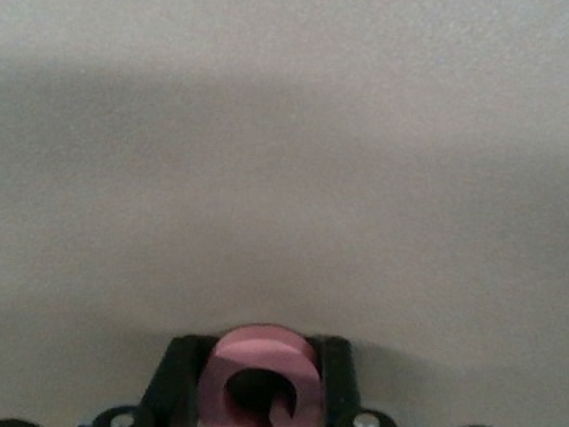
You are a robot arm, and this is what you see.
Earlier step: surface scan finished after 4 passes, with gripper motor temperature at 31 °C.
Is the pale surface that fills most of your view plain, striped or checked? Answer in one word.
Plain
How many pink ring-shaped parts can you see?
Just one
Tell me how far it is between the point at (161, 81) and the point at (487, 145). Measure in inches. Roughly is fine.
about 3 in
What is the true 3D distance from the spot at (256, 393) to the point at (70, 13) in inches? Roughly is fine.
about 4 in
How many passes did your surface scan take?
The surface scan took 4 passes.
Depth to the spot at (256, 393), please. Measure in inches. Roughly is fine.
about 6 in
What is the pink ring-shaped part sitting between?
The pink part sits between two black pieces at the bottom of the view.
